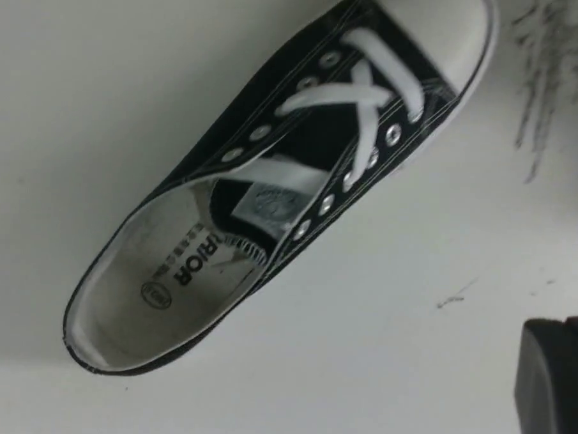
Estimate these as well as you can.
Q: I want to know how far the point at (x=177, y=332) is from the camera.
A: 12.2 inches.
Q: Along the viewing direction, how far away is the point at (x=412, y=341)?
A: 13.2 inches.
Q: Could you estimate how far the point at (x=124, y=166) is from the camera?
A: 13.0 inches.
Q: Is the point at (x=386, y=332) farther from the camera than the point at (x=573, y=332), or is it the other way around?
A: The point at (x=386, y=332).
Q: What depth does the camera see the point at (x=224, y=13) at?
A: 13.2 inches.
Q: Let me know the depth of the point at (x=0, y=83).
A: 12.8 inches.
